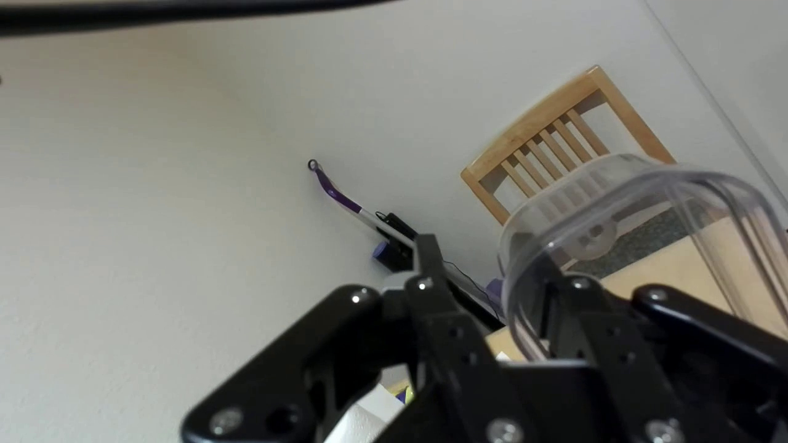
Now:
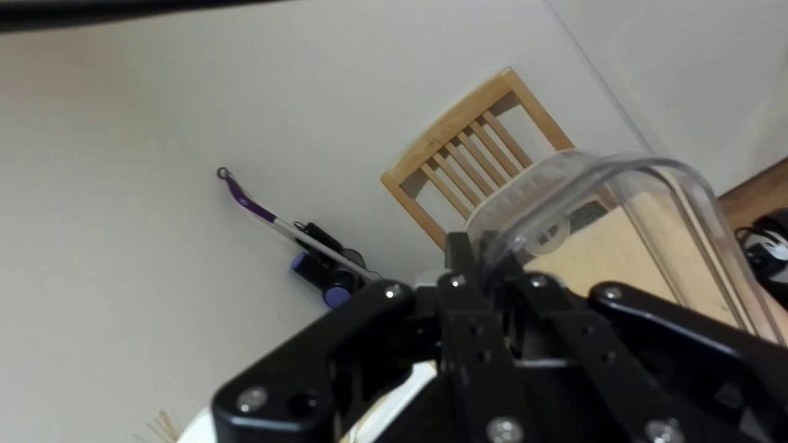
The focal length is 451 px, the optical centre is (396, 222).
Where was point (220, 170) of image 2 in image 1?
[310, 162]
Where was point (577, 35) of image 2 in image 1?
[673, 32]
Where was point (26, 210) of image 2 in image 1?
[160, 202]
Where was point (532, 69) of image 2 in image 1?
[621, 67]
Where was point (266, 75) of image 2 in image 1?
[356, 76]
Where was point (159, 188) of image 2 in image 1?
[260, 181]
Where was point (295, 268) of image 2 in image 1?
[377, 257]
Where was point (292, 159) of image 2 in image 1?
[376, 154]
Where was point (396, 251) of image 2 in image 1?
[471, 244]
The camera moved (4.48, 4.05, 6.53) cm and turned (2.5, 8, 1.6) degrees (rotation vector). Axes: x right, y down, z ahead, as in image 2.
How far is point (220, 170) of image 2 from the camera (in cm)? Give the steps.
Same point in image 1: (310, 162)
Lens distortion: small
Without the rotation = (310, 162) rotated by (-2.5, -8, -1.6) degrees = (242, 183)
Disparity in x = 242 - 220 = 22 px
Pixels from centre = 242 - 396 = -154 px
Depth = (focal length · move right - pixels from centre · move ahead) / disparity = (451 · 4.48 - (-154) · 6.53) / 22 = (2020.48 - (-1005.62)) / 22 = 3026.1 / 22 = 137.5 cm
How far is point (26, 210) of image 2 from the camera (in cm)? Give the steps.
Same point in image 1: (160, 202)
Lens distortion: small
Without the rotation = (160, 202) rotated by (-2.5, -8, -1.6) degrees = (73, 229)
Disparity in x = 73 - 26 = 47 px
Pixels from centre = 73 - 396 = -323 px
Depth = (focal length · move right - pixels from centre · move ahead) / disparity = (451 · 4.48 - (-323) · 6.53) / 47 = (2020.48 - (-2109.19)) / 47 = 4129.67 / 47 = 87.9 cm
